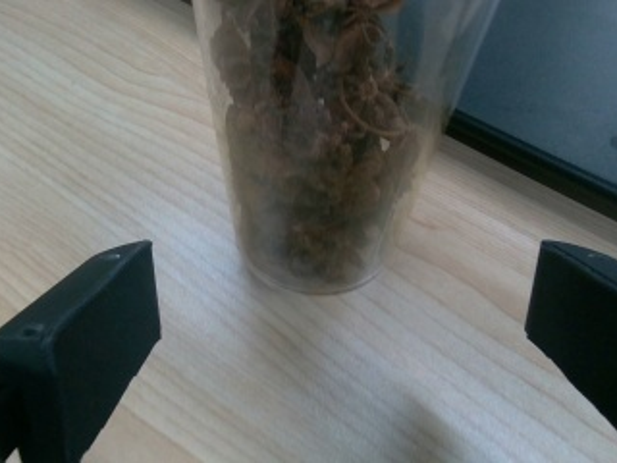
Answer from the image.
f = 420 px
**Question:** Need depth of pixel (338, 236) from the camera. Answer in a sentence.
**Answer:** The depth of pixel (338, 236) is 12.5cm.

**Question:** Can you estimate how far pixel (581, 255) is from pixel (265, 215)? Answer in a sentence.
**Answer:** Going straight from pixel (265, 215) to pixel (581, 255) covers 7.9cm.

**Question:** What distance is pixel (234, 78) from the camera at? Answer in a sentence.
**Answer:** The distance between the lens and pixel (234, 78) is 9.3cm.

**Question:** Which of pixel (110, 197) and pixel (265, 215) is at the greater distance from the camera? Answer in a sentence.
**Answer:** Seen from the camera, of pixel (110, 197) and pixel (265, 215) the further one is pixel (110, 197).

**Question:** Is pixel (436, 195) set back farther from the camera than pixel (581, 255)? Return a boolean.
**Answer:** true

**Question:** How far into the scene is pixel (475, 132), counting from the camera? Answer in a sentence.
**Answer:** The estimated depth of pixel (475, 132) from the camera is 18.3cm.

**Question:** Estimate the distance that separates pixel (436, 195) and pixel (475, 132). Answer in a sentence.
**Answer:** Measured in 3D, the distance from pixel (436, 195) to pixel (475, 132) is 3.4cm.

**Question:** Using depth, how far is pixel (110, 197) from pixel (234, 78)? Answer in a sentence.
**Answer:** Taking depth into account, pixel (110, 197) and pixel (234, 78) are 10.2cm apart.

